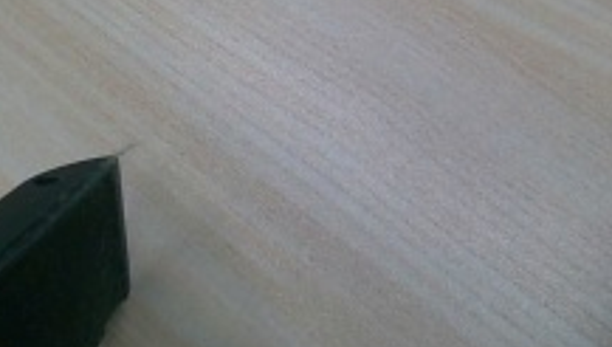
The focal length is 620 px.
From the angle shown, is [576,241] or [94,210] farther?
[576,241]

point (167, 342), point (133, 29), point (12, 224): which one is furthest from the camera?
point (133, 29)

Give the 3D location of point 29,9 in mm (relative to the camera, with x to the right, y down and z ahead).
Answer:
(-56, -34, 127)

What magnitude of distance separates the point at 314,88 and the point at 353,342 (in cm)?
4.7

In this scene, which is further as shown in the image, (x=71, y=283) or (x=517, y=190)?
(x=517, y=190)

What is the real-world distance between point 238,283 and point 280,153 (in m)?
0.024

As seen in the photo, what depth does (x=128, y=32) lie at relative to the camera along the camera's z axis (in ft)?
0.405

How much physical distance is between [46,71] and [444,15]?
0.079 meters

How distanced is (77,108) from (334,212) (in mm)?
52

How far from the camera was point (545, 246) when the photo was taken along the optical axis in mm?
100

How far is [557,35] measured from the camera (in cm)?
11.7

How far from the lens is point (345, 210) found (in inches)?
4.15

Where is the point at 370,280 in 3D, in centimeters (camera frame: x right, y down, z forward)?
(1.1, 1.7, 10.0)

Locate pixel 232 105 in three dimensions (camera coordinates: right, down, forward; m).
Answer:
(-0.013, -0.013, 0.115)

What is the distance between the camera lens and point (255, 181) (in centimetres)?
10.9

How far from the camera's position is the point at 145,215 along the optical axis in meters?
0.108

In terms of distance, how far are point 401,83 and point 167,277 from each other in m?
0.054

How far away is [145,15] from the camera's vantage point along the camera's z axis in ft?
0.410

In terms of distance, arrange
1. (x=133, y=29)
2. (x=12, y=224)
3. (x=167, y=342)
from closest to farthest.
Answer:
(x=12, y=224)
(x=167, y=342)
(x=133, y=29)

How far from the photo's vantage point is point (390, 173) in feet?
0.352

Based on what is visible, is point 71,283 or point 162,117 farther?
point 162,117

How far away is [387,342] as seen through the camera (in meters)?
0.096

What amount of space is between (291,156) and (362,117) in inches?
0.59
